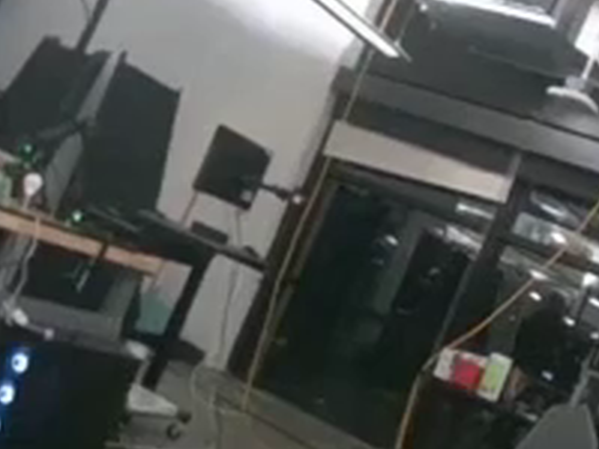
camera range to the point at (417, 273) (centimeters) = 522.1
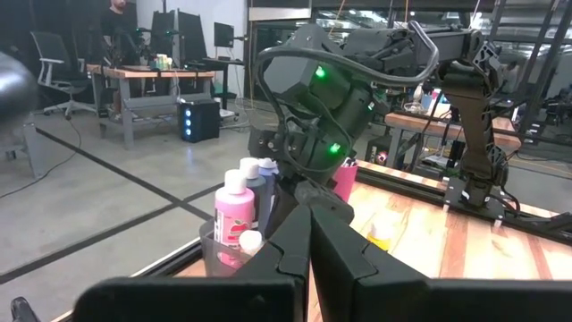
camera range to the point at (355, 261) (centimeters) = 6.5
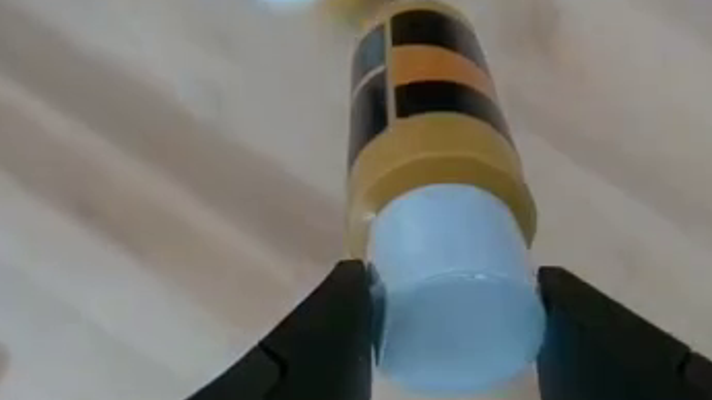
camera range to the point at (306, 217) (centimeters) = 31.5
